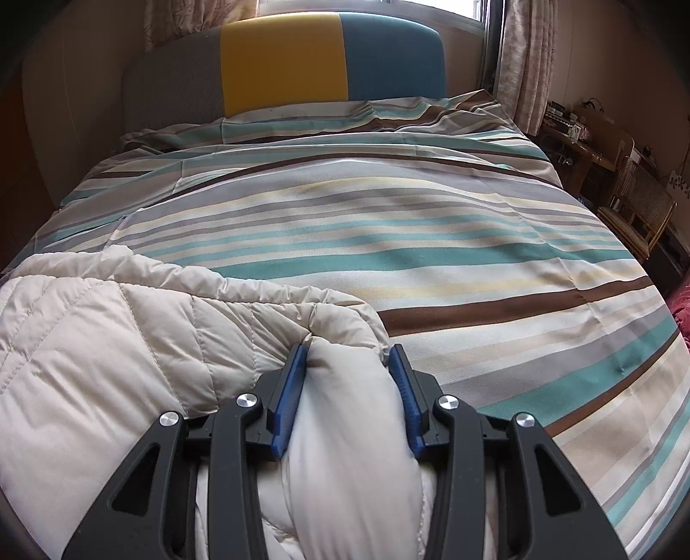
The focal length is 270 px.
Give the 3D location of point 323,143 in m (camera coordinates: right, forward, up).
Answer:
(-0.043, 0.450, 0.272)

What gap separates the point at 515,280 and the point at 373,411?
0.148 meters

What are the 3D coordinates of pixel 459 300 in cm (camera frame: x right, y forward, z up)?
(6.8, 15.3, -0.7)

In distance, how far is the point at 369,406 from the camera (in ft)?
0.266

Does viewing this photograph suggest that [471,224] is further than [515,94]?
No

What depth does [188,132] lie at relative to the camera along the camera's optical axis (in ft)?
1.829

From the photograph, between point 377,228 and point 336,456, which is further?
point 377,228

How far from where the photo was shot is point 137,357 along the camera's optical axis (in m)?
0.082

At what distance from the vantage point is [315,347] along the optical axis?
114mm

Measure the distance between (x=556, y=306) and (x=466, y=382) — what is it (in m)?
0.103

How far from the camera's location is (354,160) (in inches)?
10.29

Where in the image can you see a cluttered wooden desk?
[578, 133]

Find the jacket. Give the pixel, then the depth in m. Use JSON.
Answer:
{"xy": [349, 413], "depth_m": 0.081}

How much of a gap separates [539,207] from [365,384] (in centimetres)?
29.7

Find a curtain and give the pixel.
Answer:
[525, 60]

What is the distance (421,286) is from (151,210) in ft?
0.941

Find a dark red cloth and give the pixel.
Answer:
(681,310)

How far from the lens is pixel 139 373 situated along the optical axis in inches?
3.12

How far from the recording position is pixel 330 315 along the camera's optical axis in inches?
4.96

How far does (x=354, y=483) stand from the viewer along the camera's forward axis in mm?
61

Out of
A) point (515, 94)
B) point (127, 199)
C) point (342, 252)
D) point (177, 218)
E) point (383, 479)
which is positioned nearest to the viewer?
point (383, 479)

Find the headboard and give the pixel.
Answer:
(284,60)

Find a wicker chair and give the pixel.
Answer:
[638, 206]
